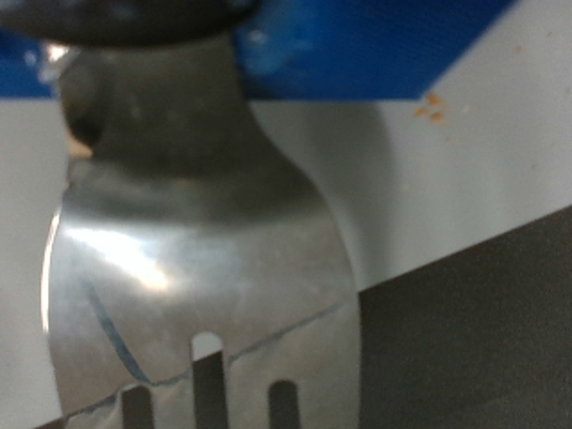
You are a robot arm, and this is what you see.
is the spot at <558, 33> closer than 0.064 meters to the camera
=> no
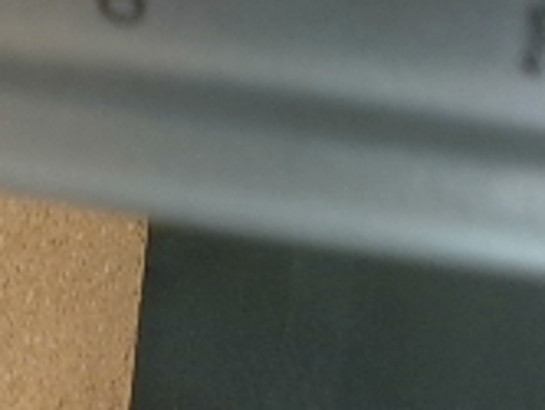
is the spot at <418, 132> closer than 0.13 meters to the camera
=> yes
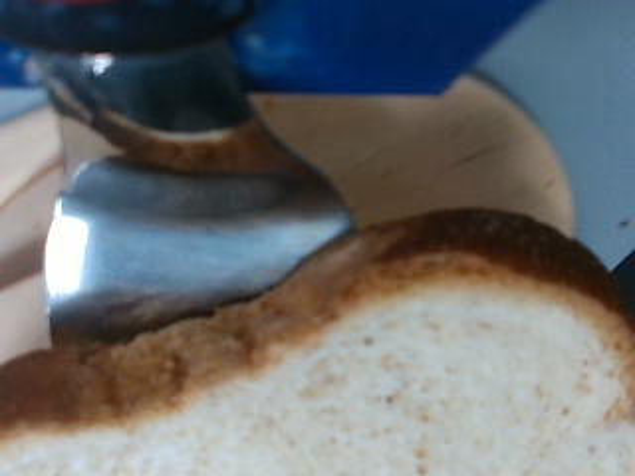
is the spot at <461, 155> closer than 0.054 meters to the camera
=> no
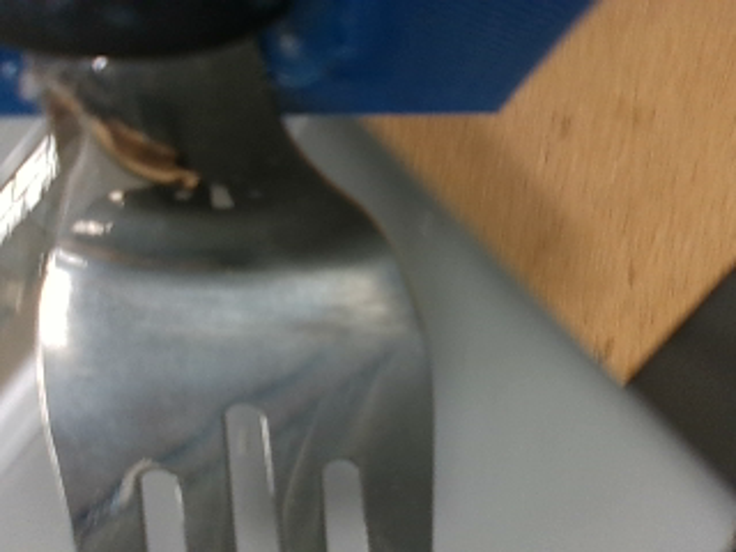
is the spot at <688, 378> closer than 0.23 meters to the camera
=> no
